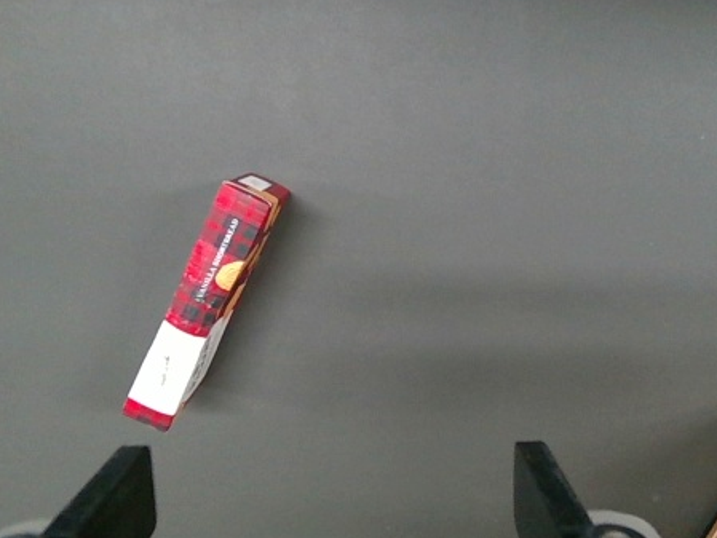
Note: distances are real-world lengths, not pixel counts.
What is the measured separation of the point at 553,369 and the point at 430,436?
0.441 ft

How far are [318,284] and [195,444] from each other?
7.80 inches

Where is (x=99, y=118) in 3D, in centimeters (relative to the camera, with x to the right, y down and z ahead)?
(-22.5, -13.1, 54.0)

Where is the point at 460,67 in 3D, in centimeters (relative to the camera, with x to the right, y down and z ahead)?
(8.9, -17.4, 52.8)

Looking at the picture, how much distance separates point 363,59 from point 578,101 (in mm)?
192

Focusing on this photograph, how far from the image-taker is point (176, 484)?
2.026 feet

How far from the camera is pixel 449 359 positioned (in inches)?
23.06

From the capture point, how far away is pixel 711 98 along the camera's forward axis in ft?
1.748

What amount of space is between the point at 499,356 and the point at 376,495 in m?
0.185

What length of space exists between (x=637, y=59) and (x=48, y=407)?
2.054 ft

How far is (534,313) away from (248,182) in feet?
0.936

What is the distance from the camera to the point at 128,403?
1.740 ft

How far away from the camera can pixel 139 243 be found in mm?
562

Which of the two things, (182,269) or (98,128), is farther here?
(182,269)

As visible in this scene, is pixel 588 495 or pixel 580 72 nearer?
pixel 580 72

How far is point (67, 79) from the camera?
0.534 metres

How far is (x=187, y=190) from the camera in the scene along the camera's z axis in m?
0.551

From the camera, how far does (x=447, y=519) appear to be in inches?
24.52

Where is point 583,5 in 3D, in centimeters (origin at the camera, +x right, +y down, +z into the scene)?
(19.3, -22.6, 51.6)

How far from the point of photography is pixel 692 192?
1.802ft

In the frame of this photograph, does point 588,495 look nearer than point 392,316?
No
